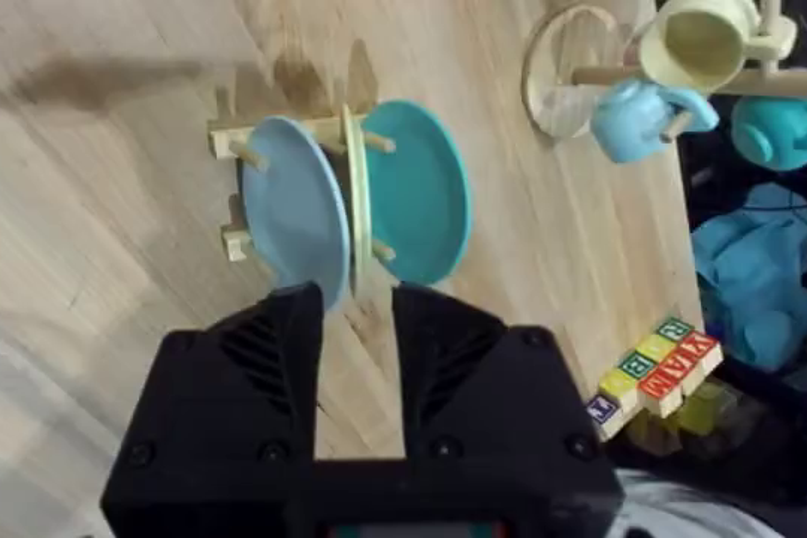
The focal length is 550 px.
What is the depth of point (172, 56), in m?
0.315
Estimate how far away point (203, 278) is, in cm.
37.0
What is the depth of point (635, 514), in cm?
114.9
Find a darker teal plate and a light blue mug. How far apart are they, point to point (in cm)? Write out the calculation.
Darker teal plate: at (416, 174), depth ≈ 32.0 cm
Light blue mug: at (638, 106), depth ≈ 33.9 cm
Difference in the image plane ≈ 14.8 cm
Depth difference = 33.9 - 32.0 = 1.9 cm
Straight-line distance = sqrt(difference in the image plane^2 + depth difference^2) = sqrt(14.8^2 + 1.9^2) = 14.9 cm
